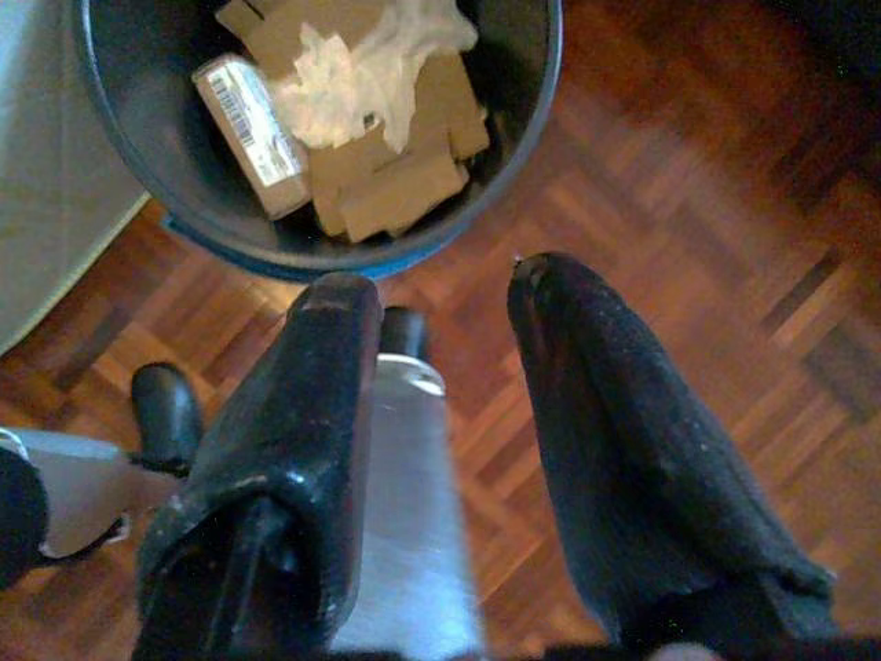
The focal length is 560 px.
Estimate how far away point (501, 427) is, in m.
0.674
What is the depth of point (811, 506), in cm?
70.8
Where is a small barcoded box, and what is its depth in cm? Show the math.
Location: (251, 123)
Edge pixels: (217, 59), (299, 207)
Size in pixels = √((299 - 217)² + (207 - 59)²) = 169 px
Actual size ≈ 13.3 cm
Depth = focal length · actual size / size in pixels = 560 · 13.3 / 169 = 44.1 cm
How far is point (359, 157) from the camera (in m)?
0.490
